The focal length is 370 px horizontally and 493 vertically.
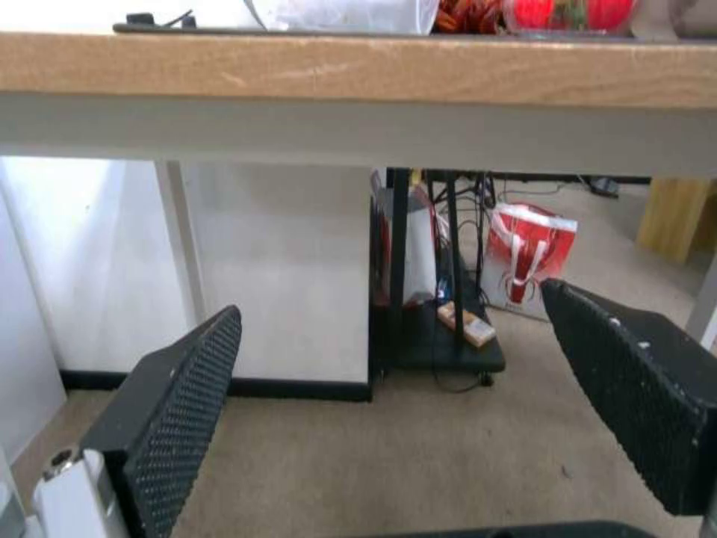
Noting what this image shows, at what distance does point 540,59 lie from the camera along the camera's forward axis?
164 millimetres

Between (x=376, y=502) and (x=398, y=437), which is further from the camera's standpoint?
(x=398, y=437)

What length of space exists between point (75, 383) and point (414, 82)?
4.159ft

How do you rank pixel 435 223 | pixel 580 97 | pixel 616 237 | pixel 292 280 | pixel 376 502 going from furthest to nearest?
pixel 616 237
pixel 435 223
pixel 292 280
pixel 376 502
pixel 580 97

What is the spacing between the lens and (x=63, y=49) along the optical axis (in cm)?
17.2

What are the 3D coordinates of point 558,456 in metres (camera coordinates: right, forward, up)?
(0.496, 0.914, -0.337)

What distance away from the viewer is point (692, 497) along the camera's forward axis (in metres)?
0.07

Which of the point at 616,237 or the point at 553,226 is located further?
the point at 616,237

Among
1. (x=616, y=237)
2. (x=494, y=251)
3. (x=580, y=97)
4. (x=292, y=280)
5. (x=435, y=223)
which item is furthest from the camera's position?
(x=616, y=237)

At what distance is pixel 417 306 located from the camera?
4.164 ft

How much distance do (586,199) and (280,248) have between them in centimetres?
241.8

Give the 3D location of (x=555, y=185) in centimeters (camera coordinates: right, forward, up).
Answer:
(147.0, 274.4, 51.5)

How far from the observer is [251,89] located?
0.17 m

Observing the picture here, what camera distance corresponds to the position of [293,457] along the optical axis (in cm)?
89.9

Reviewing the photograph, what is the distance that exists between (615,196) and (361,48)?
3041 millimetres

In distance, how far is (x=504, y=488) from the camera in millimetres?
846

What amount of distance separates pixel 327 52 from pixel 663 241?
2.28 m

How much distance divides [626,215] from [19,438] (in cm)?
293.0

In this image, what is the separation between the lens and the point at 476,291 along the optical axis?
1.38 m

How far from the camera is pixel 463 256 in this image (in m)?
1.64

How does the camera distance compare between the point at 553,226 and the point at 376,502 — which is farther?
the point at 553,226

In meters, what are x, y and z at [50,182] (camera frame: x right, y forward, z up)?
(-0.733, 0.849, 0.168)

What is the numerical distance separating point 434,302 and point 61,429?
3.699 ft
